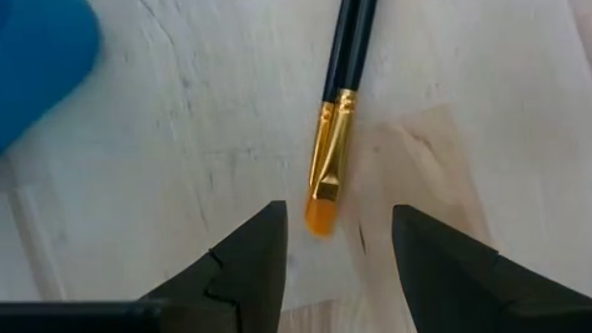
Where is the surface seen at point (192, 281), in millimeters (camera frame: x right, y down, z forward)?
(-16, 18, 65)

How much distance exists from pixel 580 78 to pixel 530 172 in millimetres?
32

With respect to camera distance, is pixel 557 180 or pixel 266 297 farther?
pixel 557 180

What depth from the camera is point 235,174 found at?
0.423 feet

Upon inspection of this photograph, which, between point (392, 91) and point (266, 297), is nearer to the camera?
point (266, 297)

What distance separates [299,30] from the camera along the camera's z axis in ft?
0.41

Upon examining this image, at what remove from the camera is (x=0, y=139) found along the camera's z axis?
12.5 cm

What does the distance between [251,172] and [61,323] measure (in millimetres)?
93

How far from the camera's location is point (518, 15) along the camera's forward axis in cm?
11.9

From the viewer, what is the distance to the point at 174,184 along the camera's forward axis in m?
0.13

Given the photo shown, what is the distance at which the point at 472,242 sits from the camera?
8.0cm

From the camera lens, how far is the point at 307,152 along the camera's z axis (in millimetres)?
127

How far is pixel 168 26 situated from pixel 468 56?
95mm

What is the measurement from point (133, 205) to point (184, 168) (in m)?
0.02

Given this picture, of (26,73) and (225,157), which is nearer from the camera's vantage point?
(26,73)

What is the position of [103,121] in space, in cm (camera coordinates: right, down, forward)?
(-6.3, -1.5, 13.1)

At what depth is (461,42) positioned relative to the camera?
0.12m

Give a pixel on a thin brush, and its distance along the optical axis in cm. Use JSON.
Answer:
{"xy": [349, 60], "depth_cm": 12.1}
